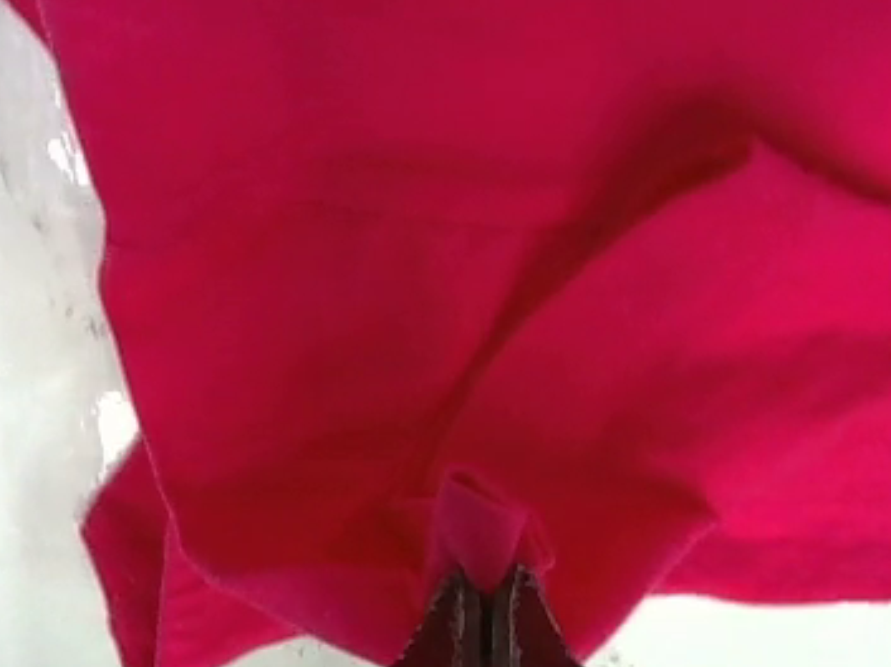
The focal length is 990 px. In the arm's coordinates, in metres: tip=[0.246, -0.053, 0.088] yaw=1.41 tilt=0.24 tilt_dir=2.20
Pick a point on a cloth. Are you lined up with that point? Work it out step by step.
Cloth: at (745, 228)
Where the gripper would land: (429, 323)
Error right in the image ~ 0.062 m
Error up in the image ~ 0.020 m
Image right, in the arm's axes = (cos(yaw), sin(yaw)) = (cos(1.41), sin(1.41)) = (0.160, 0.987)
Image up, in the arm's axes = (-sin(yaw), cos(yaw)) = (-0.987, 0.160)
Move = error right * image right + error up * image up = 0.062 * (0.160, 0.987) + 0.020 * (-0.987, 0.160) = (-0.010, 0.064) m
New position = tip + move = (0.246, -0.053) + (-0.010, 0.064) = (0.236, 0.011) m
Distance to move = sqrt((-0.010)**2 + 0.064**2) = 0.065 m
Lined up (within 0.02 m)? 0.065 >= 0.02, so no
